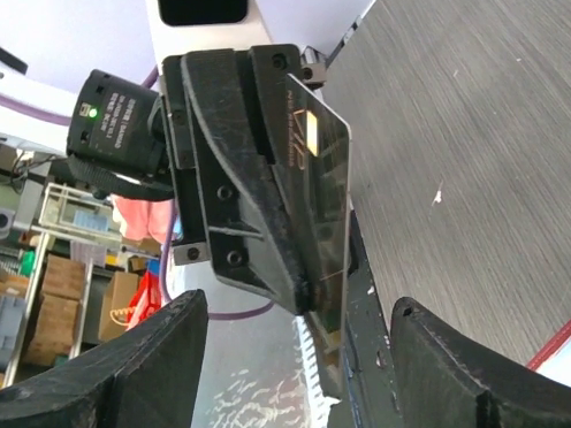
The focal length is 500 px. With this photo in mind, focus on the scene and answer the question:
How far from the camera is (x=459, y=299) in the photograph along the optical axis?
381mm

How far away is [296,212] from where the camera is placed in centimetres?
17.1

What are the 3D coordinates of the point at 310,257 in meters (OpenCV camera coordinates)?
(0.008, 0.014, 0.162)

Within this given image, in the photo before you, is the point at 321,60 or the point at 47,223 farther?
the point at 47,223

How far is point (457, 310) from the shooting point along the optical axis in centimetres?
37.9

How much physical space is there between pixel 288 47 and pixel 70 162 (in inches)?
6.11

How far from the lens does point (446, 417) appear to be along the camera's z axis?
8.5 centimetres

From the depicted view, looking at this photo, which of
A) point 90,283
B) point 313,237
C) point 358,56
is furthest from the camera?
point 90,283

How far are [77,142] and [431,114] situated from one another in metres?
0.325

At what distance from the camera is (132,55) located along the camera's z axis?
0.716m

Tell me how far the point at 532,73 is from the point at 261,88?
27.0 centimetres

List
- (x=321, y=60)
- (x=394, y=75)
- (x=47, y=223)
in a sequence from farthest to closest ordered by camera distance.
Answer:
(x=47, y=223) > (x=321, y=60) > (x=394, y=75)

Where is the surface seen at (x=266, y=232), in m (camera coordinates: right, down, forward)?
(-0.007, 0.007, 0.180)

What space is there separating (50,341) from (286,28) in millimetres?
3804

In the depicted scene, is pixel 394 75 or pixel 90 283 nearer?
pixel 394 75

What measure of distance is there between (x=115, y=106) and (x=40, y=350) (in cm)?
405.4

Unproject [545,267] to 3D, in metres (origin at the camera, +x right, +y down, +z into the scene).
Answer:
(0.175, 0.036, 0.325)

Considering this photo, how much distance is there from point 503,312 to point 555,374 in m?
0.063

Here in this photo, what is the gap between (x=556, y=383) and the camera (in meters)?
0.076

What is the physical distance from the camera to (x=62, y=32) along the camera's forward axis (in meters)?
0.683

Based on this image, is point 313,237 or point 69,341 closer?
point 313,237

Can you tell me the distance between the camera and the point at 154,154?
0.294 m

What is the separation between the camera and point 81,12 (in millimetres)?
665
